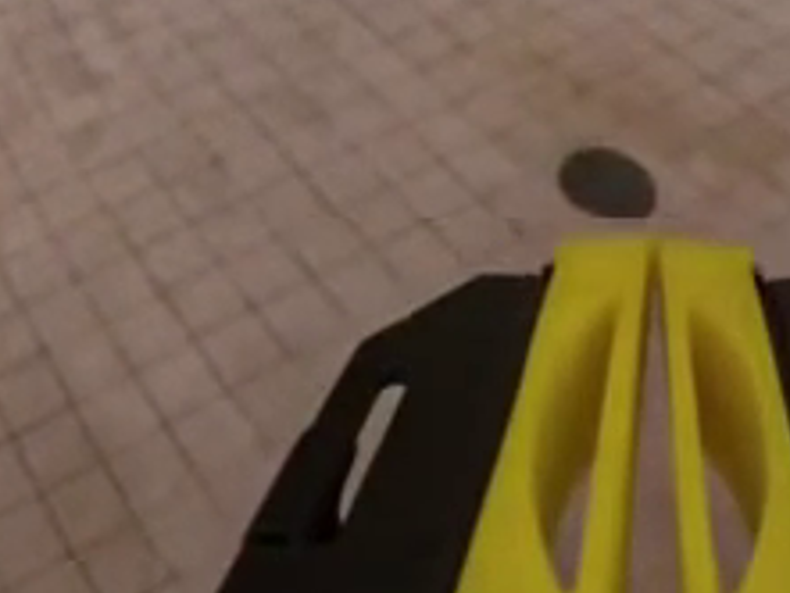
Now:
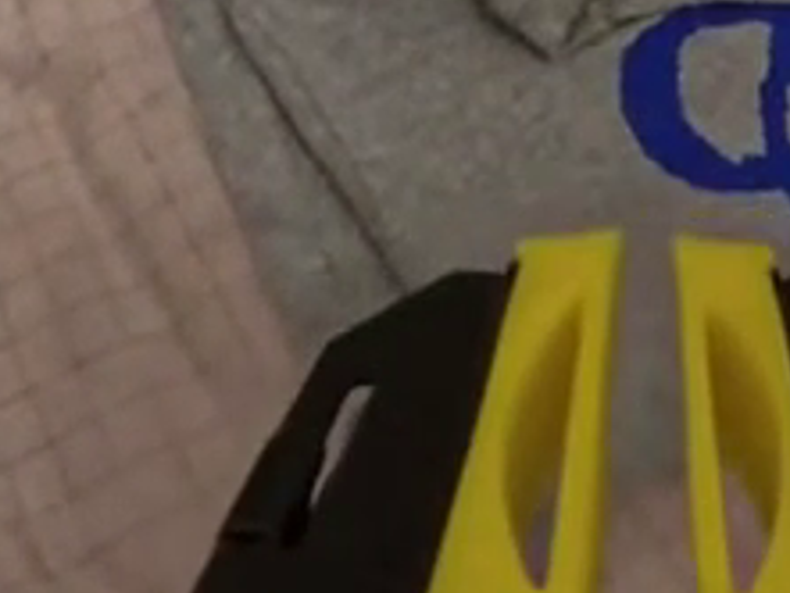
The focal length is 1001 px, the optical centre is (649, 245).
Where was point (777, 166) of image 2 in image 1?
out of view
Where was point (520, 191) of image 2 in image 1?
out of view
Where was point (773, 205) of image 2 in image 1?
out of view
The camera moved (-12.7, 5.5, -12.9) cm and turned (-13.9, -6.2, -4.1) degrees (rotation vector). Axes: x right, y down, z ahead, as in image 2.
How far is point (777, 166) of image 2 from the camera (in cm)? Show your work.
Same point in image 1: out of view, so can't triangulate
Estimated depth ≈ 38.2 cm
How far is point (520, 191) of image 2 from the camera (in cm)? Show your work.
Same point in image 1: out of view, so can't triangulate
Estimated depth ≈ 37.3 cm
